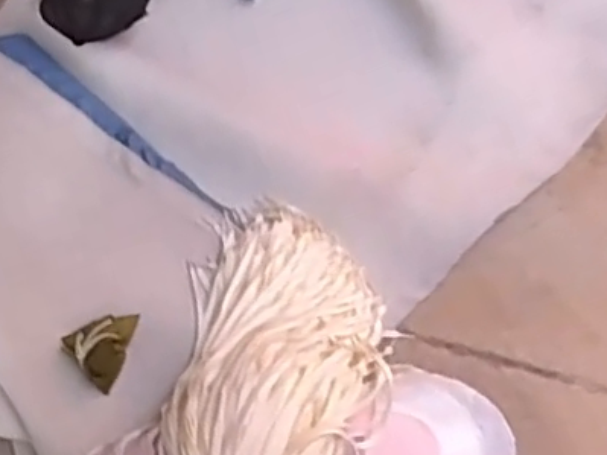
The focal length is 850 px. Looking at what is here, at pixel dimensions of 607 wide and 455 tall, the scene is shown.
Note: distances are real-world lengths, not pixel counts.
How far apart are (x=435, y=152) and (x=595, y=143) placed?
0.740 ft

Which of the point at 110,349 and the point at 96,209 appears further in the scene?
the point at 96,209

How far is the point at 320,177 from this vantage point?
1.105 metres

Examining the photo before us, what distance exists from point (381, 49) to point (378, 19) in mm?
55

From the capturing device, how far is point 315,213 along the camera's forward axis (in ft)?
3.588

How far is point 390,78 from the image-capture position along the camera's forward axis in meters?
1.151

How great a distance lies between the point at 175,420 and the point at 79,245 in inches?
11.98

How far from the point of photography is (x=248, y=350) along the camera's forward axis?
0.787 m

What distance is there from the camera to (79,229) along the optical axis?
3.192 feet

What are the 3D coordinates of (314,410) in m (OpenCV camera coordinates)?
(0.008, 0.157, 0.737)

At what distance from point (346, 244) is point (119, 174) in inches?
11.52

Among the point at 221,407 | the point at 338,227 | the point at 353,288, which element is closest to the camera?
the point at 221,407

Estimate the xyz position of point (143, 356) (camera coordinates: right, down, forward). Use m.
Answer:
(-0.176, 0.143, 0.919)

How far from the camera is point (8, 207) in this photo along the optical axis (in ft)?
3.140

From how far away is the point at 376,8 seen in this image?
1212 millimetres

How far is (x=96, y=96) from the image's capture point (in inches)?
44.82

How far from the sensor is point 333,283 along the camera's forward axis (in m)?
0.963

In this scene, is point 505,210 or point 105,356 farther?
point 505,210

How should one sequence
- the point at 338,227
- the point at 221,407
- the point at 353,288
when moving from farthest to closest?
the point at 338,227, the point at 353,288, the point at 221,407

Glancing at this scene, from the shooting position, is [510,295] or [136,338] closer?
[136,338]

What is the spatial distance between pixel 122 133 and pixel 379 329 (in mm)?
417

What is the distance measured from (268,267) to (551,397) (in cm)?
33.3

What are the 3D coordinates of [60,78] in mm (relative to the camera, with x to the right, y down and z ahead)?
(-333, -207, 1142)
